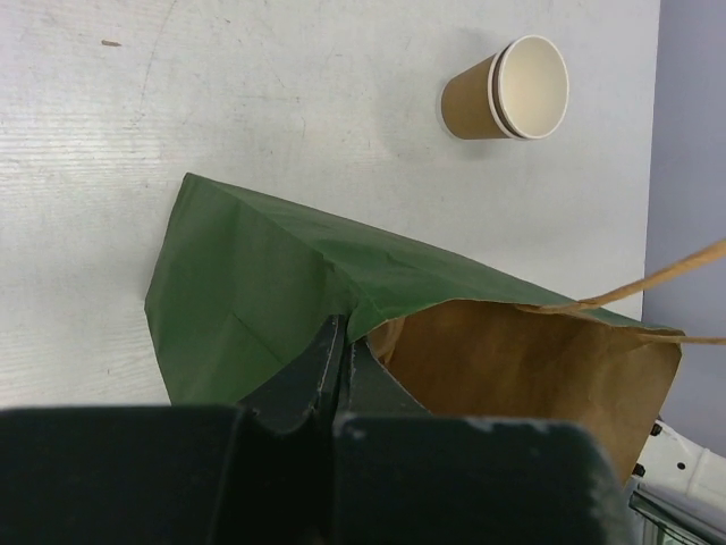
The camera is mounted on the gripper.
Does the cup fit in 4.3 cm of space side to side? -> no
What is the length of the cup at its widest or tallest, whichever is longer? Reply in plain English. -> The overall length of the cup works out to 11.5 cm.
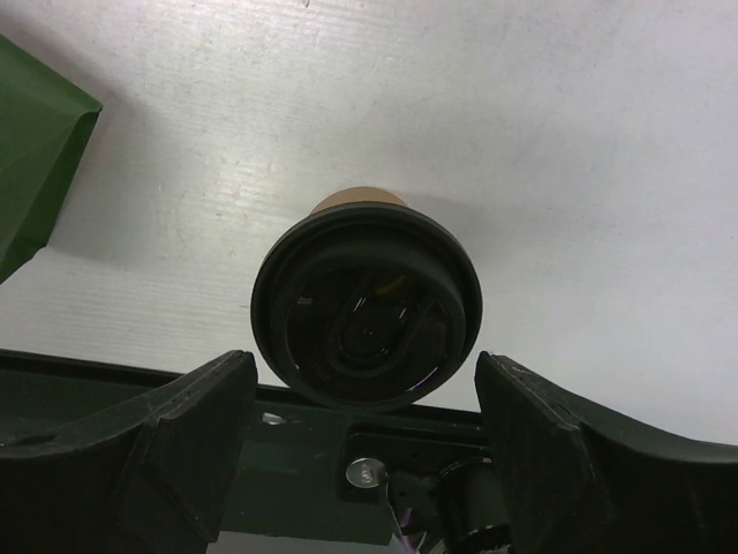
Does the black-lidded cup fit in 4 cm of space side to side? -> no
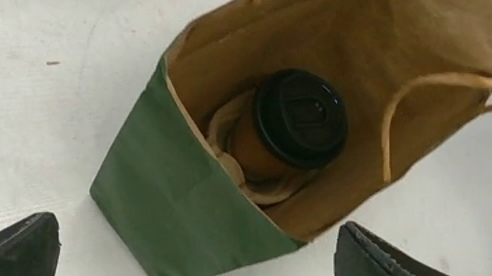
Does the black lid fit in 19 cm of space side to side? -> yes
